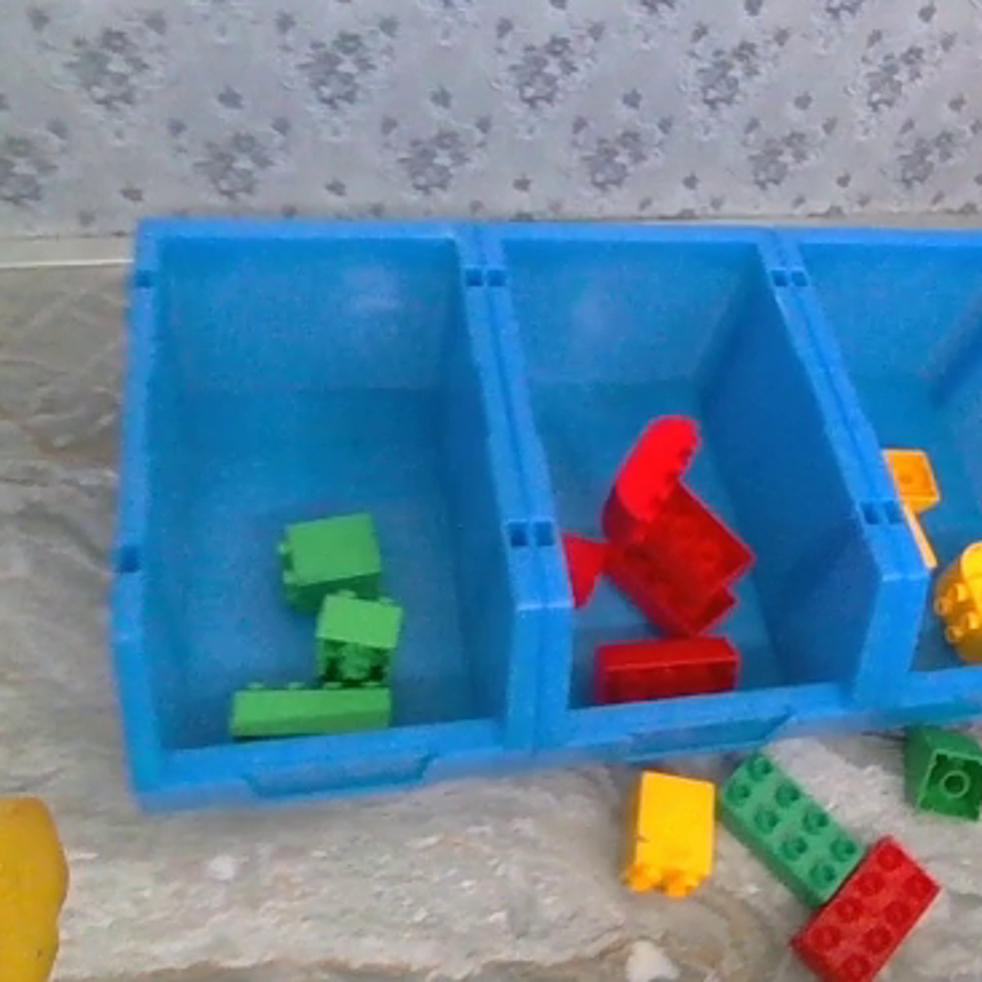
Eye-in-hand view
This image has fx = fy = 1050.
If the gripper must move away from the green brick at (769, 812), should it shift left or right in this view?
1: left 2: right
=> 1
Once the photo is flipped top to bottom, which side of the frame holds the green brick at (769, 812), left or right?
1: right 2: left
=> 1
